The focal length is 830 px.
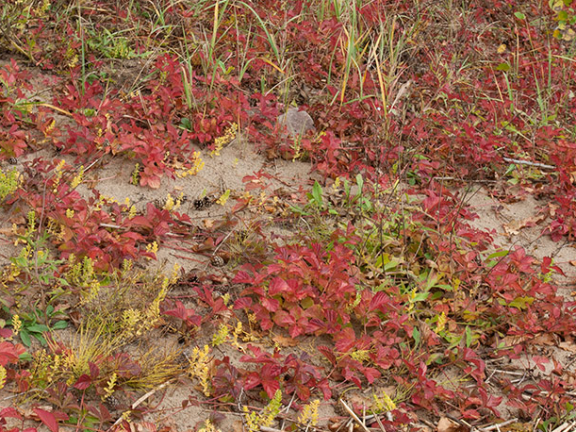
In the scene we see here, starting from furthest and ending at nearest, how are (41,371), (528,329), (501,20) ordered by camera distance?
(501,20) > (528,329) > (41,371)

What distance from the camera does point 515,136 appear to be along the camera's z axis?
5012 mm

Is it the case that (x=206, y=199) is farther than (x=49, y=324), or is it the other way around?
(x=206, y=199)

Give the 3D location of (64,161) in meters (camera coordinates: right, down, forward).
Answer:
(-1.11, -0.27, 4.09)

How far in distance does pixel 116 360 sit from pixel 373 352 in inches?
39.7

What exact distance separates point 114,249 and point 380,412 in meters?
1.33

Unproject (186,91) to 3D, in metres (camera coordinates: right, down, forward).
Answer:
(-0.58, -0.71, 4.71)

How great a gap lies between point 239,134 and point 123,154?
0.69 meters

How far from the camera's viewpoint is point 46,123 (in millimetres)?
4419

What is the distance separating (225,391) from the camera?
10.3 feet

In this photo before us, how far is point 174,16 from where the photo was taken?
5.51 m

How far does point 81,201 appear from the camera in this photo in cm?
377

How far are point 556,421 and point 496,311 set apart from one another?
1.93 ft

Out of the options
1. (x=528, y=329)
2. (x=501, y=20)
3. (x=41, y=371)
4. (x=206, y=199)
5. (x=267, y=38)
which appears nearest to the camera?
(x=41, y=371)

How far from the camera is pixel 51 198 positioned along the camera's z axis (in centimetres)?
381

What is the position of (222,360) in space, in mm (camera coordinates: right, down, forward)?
(-252, 561, 3207)

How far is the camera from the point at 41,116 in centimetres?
446

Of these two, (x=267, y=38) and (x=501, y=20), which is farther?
(x=501, y=20)

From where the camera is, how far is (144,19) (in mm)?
5519

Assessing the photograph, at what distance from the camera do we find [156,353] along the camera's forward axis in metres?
3.26

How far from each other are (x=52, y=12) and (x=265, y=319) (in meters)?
3.08

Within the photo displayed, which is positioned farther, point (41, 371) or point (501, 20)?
point (501, 20)

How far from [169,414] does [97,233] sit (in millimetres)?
956
